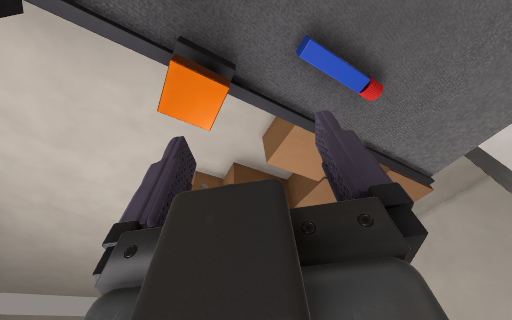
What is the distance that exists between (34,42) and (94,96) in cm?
32.0

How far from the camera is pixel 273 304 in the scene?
0.034m

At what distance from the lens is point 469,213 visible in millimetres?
2105

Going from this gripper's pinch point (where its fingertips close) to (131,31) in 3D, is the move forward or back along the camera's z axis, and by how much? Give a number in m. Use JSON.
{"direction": "forward", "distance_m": 0.161}

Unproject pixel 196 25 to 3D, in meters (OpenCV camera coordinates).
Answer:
(-0.093, -0.210, 0.325)

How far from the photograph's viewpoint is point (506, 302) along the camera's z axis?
173.7 cm

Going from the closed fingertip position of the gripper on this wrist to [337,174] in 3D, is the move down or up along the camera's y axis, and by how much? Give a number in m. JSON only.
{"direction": "down", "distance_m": 0.023}

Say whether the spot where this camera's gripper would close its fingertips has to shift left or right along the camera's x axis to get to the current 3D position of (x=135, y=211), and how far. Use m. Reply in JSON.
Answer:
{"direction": "left", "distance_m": 0.054}

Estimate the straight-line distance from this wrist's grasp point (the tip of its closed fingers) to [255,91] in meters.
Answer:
0.271

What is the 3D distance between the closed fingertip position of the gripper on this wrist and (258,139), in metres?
1.394

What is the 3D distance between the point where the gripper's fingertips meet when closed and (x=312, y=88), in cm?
30.5

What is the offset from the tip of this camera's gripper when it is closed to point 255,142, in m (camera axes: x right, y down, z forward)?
(0.000, -0.116, 1.404)

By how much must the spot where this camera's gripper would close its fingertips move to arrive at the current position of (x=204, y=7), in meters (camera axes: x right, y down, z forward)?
(-0.073, -0.212, 0.154)

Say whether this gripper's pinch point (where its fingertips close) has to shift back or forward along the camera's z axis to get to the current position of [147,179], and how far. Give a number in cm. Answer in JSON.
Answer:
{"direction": "back", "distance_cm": 3.9}

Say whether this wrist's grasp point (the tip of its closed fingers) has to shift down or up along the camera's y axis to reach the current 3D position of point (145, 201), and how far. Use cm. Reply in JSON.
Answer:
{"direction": "down", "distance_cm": 3.6}

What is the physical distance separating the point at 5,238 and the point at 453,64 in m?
3.551

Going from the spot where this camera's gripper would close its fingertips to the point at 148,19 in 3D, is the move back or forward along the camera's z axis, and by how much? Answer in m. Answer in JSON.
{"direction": "forward", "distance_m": 0.158}

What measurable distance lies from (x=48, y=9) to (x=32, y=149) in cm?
171.9

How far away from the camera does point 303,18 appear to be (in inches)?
13.01

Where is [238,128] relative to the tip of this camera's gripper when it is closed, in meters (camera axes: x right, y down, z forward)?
(-0.119, -0.206, 1.309)
